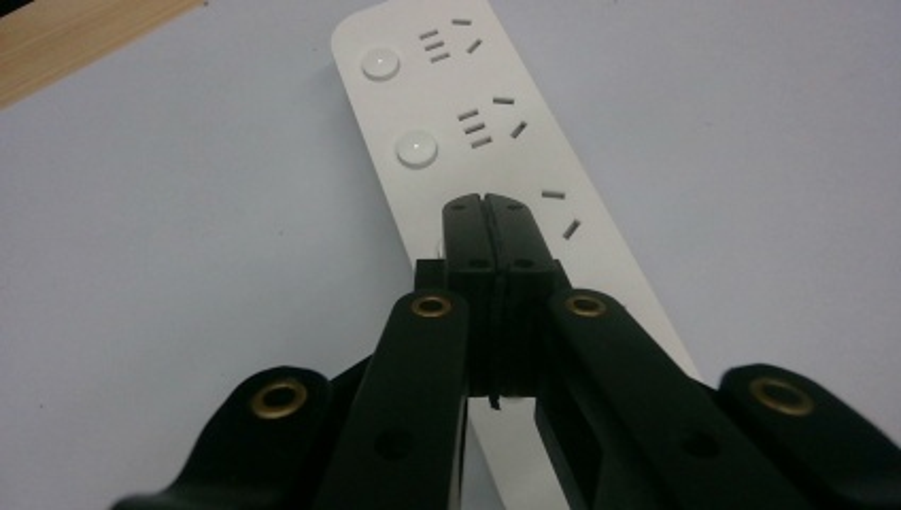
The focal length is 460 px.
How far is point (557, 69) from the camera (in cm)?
21.4
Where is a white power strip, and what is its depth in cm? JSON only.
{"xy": [464, 137], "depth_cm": 17.0}
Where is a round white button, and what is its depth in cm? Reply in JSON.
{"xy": [417, 143], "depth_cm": 16.8}
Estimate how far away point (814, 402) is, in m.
0.057
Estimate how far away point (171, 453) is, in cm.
16.7
